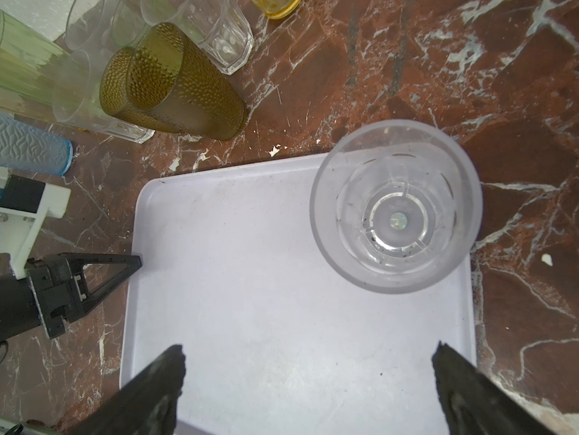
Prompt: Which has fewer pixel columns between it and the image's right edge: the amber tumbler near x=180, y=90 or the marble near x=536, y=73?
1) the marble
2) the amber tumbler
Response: 1) the marble

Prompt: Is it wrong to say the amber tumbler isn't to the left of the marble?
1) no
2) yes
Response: 2) yes

